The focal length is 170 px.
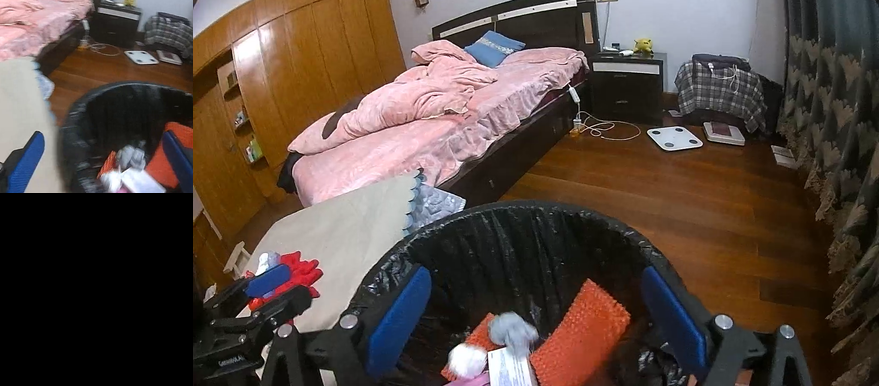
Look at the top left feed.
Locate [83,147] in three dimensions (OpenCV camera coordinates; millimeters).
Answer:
(-18, 68, 213)

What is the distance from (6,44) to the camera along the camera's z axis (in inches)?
27.79

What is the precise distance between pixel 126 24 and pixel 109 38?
0.263 m

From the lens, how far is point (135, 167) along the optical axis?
1.114 feet

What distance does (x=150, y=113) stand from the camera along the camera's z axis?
0.373m

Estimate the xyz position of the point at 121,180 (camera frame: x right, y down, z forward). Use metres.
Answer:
(0.051, 0.179, 0.317)

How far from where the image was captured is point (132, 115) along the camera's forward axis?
37.0cm

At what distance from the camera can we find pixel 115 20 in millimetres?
1679

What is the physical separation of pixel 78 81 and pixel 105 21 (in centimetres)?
89.6

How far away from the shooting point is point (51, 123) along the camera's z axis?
0.929 feet

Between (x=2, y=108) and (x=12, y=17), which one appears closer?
(x=2, y=108)

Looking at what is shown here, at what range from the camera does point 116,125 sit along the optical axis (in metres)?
0.363

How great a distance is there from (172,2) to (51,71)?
1.689 metres

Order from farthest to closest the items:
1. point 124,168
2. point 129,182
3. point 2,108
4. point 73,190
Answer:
point 124,168 → point 129,182 → point 2,108 → point 73,190

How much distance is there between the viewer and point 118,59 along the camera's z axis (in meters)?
1.598

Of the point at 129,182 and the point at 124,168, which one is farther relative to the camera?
the point at 124,168

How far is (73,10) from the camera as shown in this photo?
138.5 cm

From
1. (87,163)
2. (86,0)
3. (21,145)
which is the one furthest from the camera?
(86,0)

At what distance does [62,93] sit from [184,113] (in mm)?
880

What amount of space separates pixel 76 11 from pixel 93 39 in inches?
19.44

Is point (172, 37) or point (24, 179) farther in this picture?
point (172, 37)

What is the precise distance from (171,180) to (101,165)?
0.162 meters

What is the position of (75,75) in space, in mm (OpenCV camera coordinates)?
(-168, -164, 1295)
